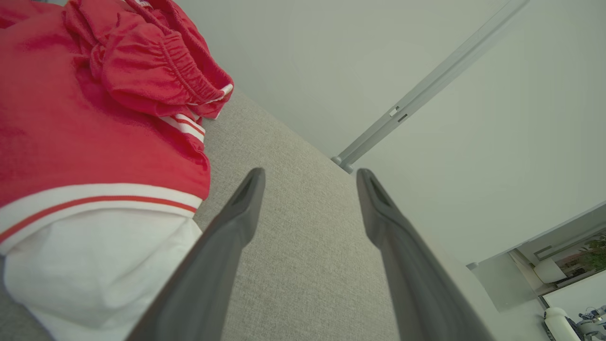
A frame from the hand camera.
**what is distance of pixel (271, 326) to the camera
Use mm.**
175

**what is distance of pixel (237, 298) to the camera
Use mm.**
172

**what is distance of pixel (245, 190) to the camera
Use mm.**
93

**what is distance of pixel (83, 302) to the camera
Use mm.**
97

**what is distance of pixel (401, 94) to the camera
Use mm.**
667

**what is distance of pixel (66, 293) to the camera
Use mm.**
95

